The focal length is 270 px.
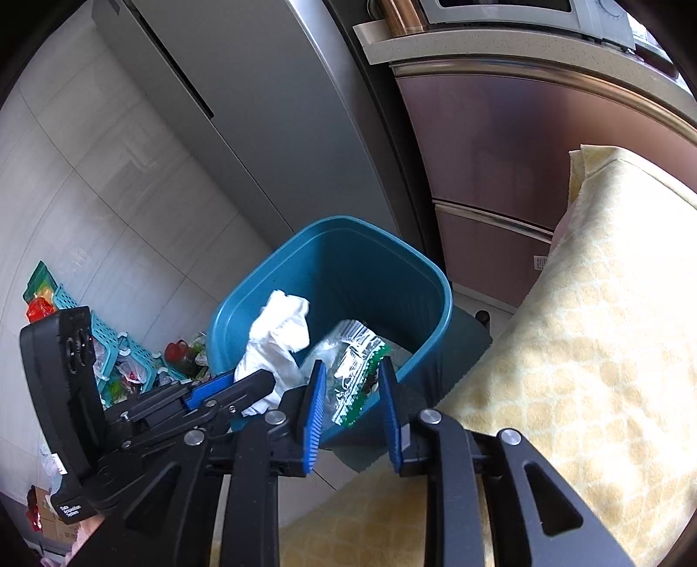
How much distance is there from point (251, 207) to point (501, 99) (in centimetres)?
102.0

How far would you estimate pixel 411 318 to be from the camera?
27.0cm

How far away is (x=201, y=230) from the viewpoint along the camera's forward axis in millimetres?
1101

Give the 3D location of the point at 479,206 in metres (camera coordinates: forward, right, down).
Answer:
(0.480, 0.265, -0.198)

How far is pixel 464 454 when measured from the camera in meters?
0.06

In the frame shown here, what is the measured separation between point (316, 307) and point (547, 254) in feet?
1.56

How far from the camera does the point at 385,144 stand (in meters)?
0.45

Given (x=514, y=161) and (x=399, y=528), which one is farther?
(x=514, y=161)

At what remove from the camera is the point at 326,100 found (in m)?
0.35

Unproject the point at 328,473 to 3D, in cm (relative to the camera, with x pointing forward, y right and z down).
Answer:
(78.2, -7.7, 58.6)

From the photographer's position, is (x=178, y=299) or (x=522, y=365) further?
(x=178, y=299)

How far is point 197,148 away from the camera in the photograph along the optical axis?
2.639ft

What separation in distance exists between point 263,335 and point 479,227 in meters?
0.53

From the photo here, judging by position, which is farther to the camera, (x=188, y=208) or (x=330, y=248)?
(x=188, y=208)

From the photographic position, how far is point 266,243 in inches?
54.16

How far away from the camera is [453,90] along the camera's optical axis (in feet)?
0.97

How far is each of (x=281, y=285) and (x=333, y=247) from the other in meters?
0.07
